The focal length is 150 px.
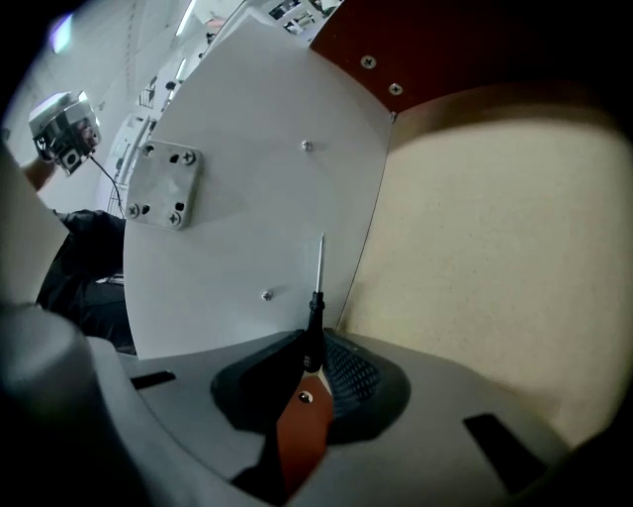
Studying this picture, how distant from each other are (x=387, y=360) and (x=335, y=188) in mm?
108

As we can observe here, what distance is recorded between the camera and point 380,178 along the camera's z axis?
0.111 m

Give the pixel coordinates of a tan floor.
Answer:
[495, 258]

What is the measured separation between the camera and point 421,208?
0.080m

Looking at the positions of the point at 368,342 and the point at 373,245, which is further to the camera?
the point at 373,245

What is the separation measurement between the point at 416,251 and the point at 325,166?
0.079 meters

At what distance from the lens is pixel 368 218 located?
0.115m

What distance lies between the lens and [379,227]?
10.8cm

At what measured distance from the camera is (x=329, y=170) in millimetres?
93

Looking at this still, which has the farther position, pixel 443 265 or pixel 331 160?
pixel 331 160

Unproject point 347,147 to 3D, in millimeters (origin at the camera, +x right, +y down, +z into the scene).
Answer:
(24, -78, 93)

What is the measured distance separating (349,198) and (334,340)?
99 millimetres

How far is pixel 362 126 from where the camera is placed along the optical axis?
9.2cm

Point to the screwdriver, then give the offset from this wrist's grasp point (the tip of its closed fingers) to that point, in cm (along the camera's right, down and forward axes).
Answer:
(315, 322), offset (0.7, -0.6, -0.5)

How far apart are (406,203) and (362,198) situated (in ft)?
0.109

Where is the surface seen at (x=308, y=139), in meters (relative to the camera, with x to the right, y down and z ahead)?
(-0.004, -0.074, 0.081)

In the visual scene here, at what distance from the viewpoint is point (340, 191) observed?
100 millimetres

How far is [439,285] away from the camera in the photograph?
66 millimetres

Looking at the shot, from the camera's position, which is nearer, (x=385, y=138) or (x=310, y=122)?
(x=310, y=122)
